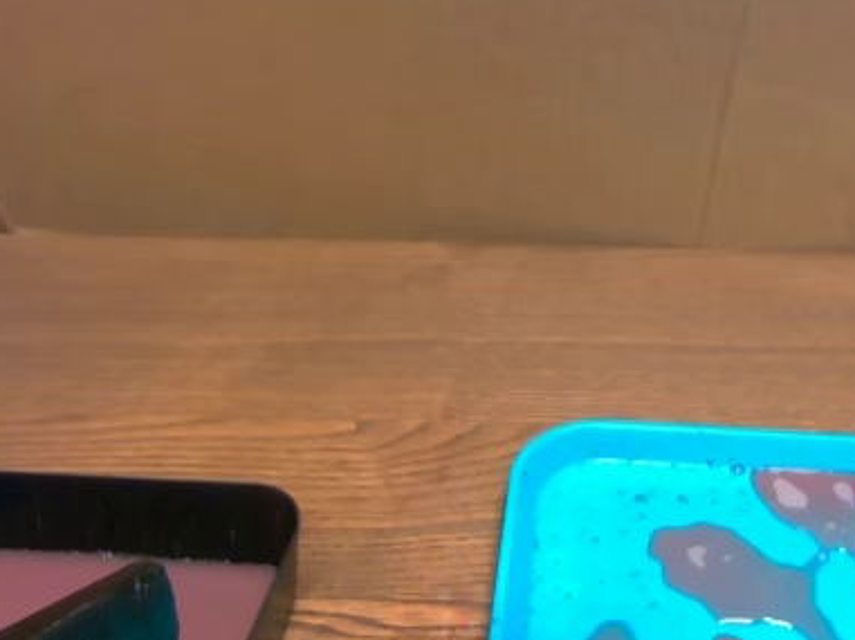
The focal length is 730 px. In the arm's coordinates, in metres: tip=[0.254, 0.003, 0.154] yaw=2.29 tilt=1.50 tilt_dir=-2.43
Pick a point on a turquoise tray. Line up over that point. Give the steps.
Turquoise tray: pixel (710, 544)
Going straight down, the gripper lands: below the image
Offset right in the image ≈ 0.088 m
Offset up in the image ≈ 0.172 m
Image right, in the arm's axes = (cos(yaw), sin(yaw)) = (cos(2.29), sin(2.29)) = (-0.659, 0.752)
Image up, in the arm's axes = (-sin(yaw), cos(yaw)) = (-0.752, -0.659)
Move = offset right · image right + offset up · image up = 0.088 · (-0.659, 0.752) + 0.172 · (-0.752, -0.659) = (-0.187, -0.047) m
Target = tip + move = (0.254, 0.003) + (-0.187, -0.047) = (0.067, -0.044) m
Distance to move = √((-0.187)² + (-0.047)²) = 0.193 m
Lined up to begin with (within 0.02 m)? 0.193 ≥ 0.02, so no
